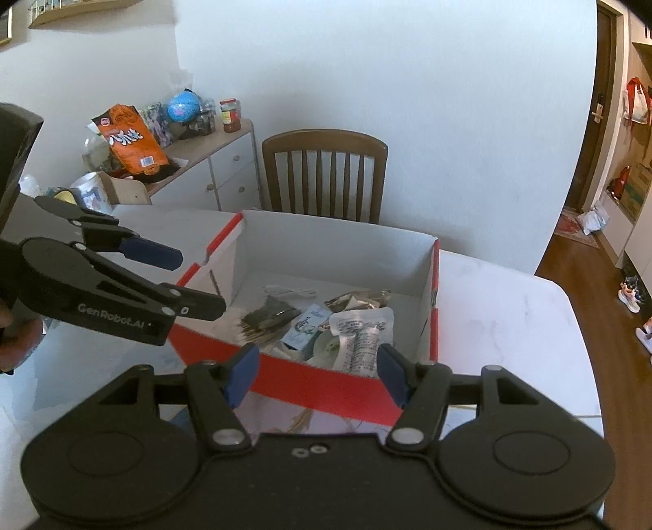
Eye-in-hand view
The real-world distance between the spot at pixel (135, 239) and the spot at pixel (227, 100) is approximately 104.7 centimetres.
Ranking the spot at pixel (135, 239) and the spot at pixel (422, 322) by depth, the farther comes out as the spot at pixel (422, 322).
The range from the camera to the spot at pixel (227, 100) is 98.9 centimetres.
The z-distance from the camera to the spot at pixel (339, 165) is 109.7 centimetres.
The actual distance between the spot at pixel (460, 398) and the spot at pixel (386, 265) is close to 33.7 centimetres.
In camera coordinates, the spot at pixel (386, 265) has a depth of 41.2 centimetres.
